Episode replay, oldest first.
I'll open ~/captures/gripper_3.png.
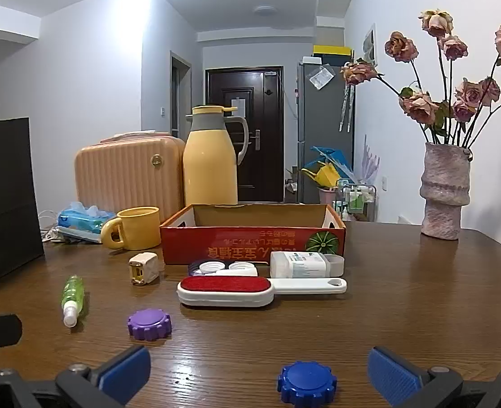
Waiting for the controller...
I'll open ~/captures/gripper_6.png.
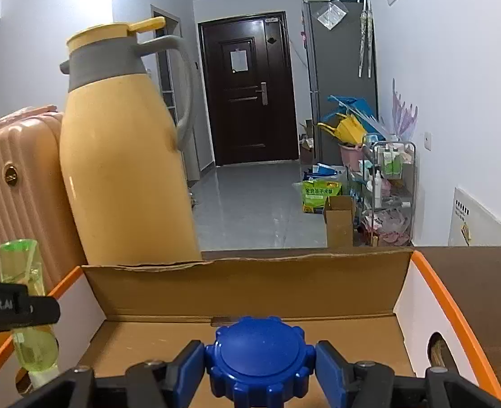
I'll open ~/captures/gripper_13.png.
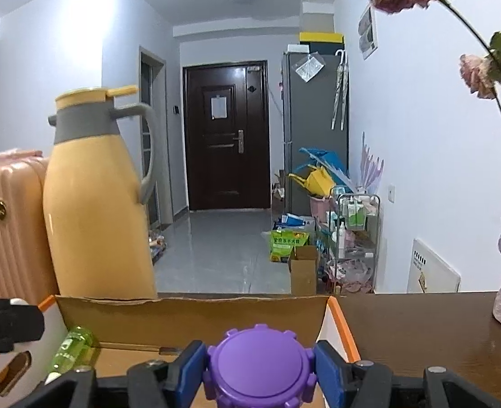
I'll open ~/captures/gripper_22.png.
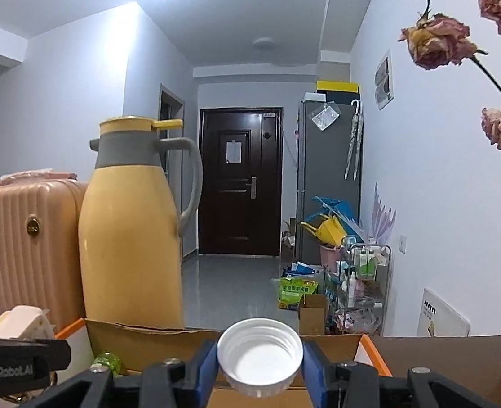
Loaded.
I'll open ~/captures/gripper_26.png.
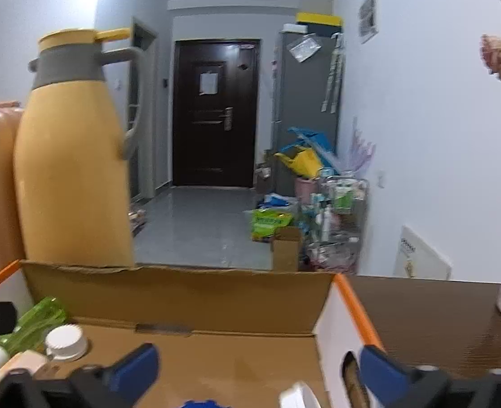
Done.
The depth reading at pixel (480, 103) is 781 mm.
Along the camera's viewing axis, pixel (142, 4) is 3091 mm out.
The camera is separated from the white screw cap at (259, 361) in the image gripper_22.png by 130 mm.
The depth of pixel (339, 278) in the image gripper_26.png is 273 mm.
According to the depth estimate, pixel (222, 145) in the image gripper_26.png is 4493 mm from the camera.
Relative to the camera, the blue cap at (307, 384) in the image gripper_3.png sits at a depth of 254 mm.
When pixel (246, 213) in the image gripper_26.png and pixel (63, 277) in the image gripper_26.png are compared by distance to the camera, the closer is pixel (63, 277) in the image gripper_26.png.
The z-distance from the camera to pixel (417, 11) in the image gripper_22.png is 1329 mm.
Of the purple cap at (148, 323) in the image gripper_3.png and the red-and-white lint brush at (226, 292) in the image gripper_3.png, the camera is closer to the purple cap.
